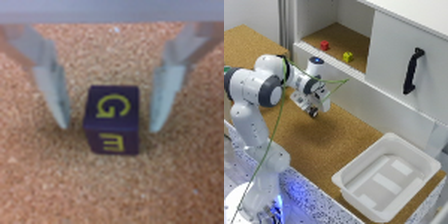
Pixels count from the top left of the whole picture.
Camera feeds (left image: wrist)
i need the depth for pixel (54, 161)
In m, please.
Approx. 0.194 metres.
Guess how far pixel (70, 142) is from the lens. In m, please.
Approx. 0.201 metres.
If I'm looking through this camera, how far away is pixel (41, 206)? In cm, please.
Approx. 17.7 centimetres.
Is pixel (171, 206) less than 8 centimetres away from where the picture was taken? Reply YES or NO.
NO.
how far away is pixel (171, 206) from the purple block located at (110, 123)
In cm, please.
Approx. 6.2 centimetres.
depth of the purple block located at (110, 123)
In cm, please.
Approx. 16.5 centimetres.
